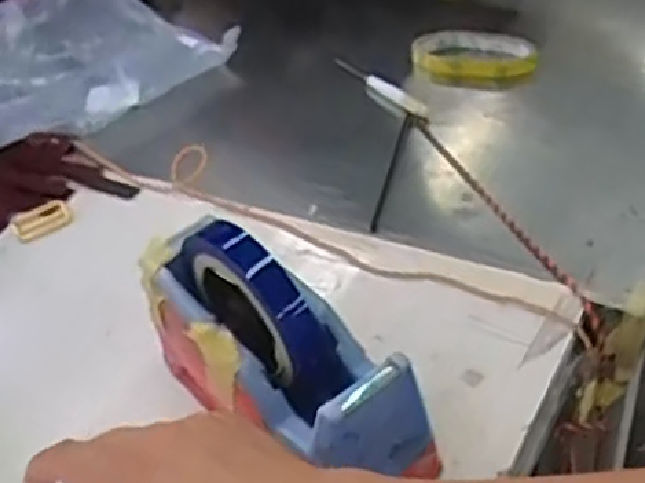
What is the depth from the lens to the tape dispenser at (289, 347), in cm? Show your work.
Opposite edges: (148, 246), (439, 476)
Real span across the line of sight ~ 21.4 cm
Span in pixels = sqrt((439 - 148)**2 + (476 - 246)**2) = 371 px
Focal length ~ 920 px
Distance = focal length * real span / span in pixels = 920 * 21.4 / 371 = 53.1 cm
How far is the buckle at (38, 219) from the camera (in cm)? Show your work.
Opposite edges: (13, 233), (72, 209)
Real span across the line of sight ~ 5.0 cm
Span in pixels = sqrt((72 - 13)**2 + (233 - 209)**2) = 64 px
Distance = focal length * real span / span in pixels = 920 * 5.0 / 64 = 71.9 cm
